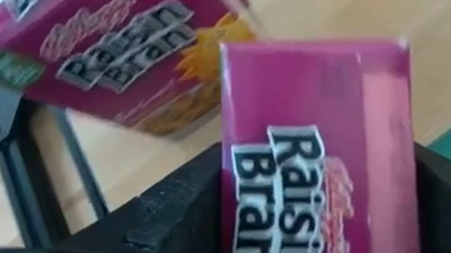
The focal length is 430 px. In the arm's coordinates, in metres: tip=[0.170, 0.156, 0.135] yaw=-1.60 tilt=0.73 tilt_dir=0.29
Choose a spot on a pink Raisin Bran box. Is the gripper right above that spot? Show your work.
Pink Raisin Bran box: pixel (317, 176)
Where the gripper would land: (317, 160)
Error right in the picture ≈ 0.004 m
Error up in the picture ≈ -0.007 m
Picture right, in the arm's axes = (cos(yaw), sin(yaw)) = (cos(-1.60), sin(-1.60)) = (-0.029, -1.000)
Picture up, in the arm's axes = (-sin(yaw), cos(yaw)) = (1.000, -0.029)
Move = error right × picture right + error up × picture up = 0.004 × (-0.029, -1.000) + (-0.007) × (1.000, -0.029) = (-0.007, -0.004) m
New position = tip + move = (0.170, 0.156) + (-0.007, -0.004) = (0.163, 0.152) m
Distance to move = √((-0.007)² + (-0.004)²) = 0.008 m
Lined up (within 0.02 m)? 0.008 < 0.02, so yes
